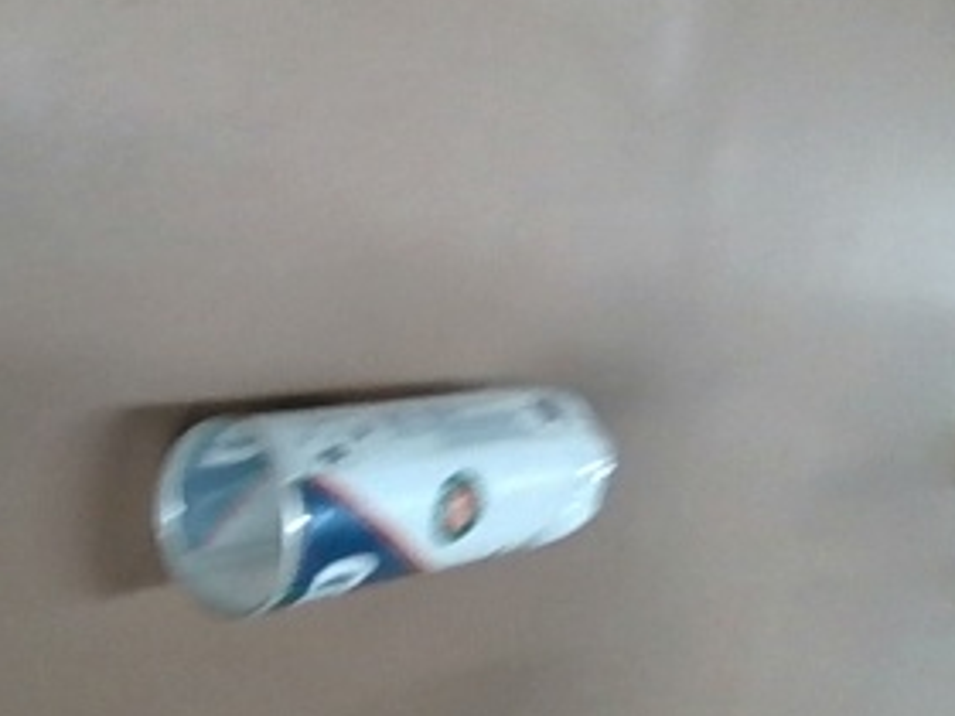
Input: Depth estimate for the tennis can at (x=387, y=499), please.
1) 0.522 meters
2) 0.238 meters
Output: 1) 0.522 meters
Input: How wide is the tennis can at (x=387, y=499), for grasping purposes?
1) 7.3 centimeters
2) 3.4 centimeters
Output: 1) 7.3 centimeters
